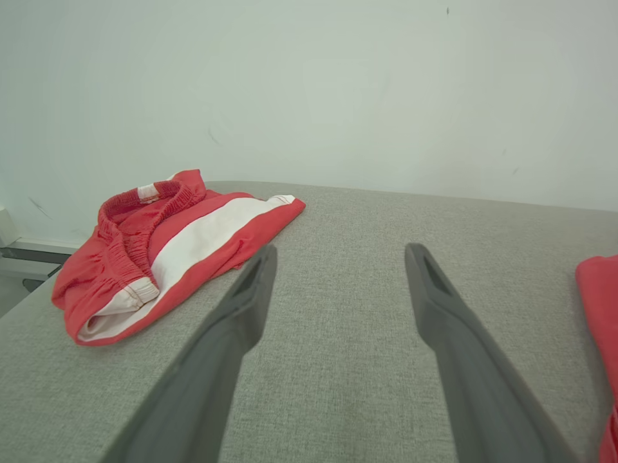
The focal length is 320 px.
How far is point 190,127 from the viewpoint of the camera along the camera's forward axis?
60.8cm

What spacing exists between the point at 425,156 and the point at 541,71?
0.224m

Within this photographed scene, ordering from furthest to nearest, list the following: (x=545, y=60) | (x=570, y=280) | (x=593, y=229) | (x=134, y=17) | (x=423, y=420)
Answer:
(x=134, y=17) → (x=545, y=60) → (x=593, y=229) → (x=570, y=280) → (x=423, y=420)

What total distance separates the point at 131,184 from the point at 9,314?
467 millimetres

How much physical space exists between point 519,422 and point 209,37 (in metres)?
0.637

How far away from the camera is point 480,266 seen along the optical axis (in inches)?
10.77

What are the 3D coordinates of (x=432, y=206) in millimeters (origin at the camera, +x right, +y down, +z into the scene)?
(163, -34, 395)

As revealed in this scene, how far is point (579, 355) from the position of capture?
0.192 meters

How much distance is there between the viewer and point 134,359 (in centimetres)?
21.1

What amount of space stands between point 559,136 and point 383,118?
1.049ft

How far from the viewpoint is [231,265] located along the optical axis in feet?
0.916

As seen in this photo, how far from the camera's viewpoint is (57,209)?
0.743 meters

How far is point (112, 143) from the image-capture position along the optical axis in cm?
64.6

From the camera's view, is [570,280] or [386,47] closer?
[570,280]

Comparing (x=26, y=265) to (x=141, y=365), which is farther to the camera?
(x=26, y=265)

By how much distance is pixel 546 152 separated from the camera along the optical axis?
0.526m

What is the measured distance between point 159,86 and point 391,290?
566 millimetres

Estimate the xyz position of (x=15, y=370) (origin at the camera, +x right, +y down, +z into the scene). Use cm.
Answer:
(-20.0, 9.5, 21.2)

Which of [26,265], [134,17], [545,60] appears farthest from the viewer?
[26,265]

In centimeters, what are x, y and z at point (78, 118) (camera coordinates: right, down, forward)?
(-45.0, -22.1, 63.4)

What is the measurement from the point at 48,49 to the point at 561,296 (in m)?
0.860

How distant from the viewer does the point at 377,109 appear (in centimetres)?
54.3
